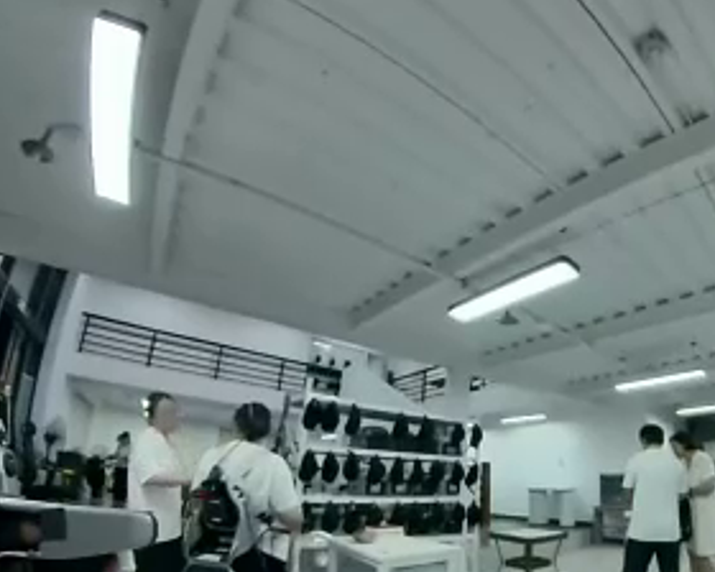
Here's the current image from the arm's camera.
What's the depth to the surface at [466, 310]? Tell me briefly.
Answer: I'd estimate 2.98 m.
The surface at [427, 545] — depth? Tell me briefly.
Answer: 2.24 m, roughly.
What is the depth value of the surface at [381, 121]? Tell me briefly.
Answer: I'd estimate 2.07 m.
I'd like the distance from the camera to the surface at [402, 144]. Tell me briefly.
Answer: Estimated at 2.18 m.
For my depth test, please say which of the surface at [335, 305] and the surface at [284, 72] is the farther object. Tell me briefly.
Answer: The surface at [335, 305], I'd say.
